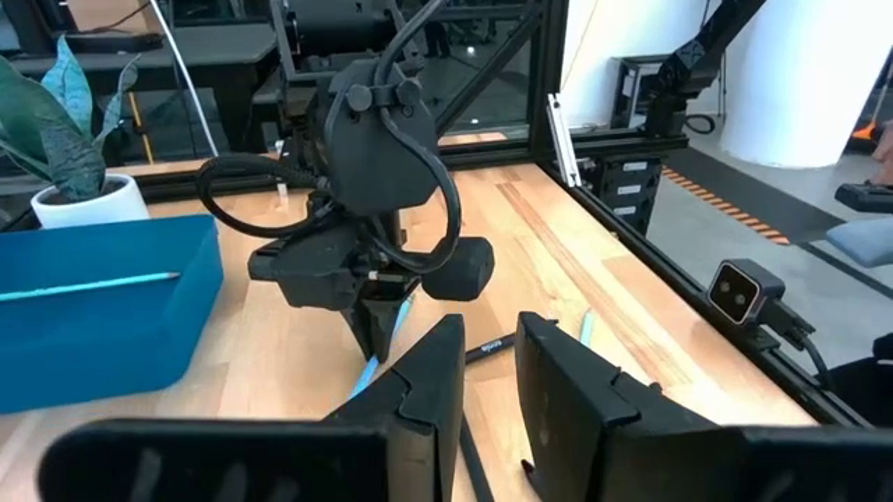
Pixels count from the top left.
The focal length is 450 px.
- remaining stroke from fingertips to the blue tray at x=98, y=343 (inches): 7.0
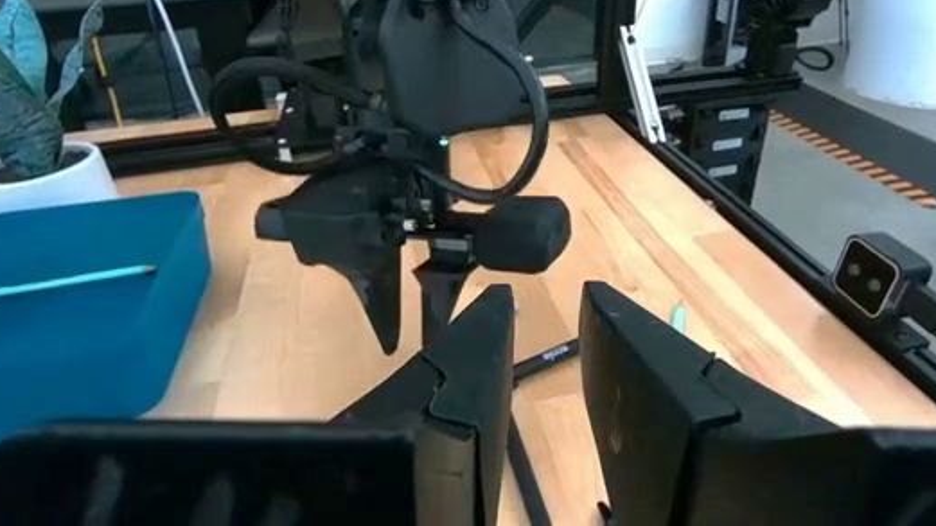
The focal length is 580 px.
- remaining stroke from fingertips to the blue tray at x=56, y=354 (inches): 6.9
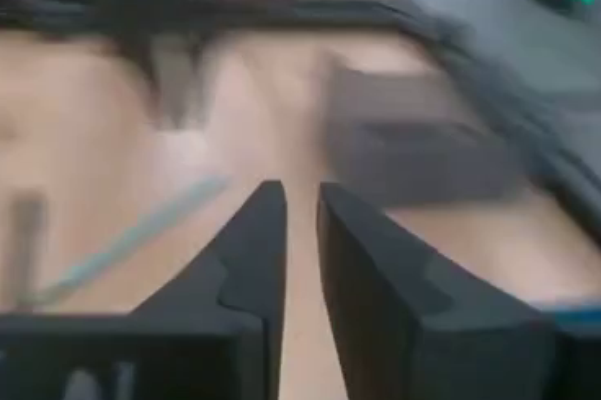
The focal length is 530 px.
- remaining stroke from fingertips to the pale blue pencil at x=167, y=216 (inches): 11.0
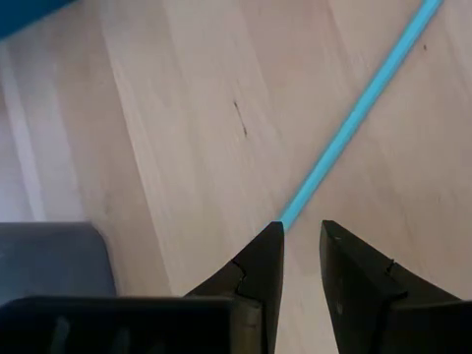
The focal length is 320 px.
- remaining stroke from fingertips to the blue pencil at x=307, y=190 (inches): 2.3
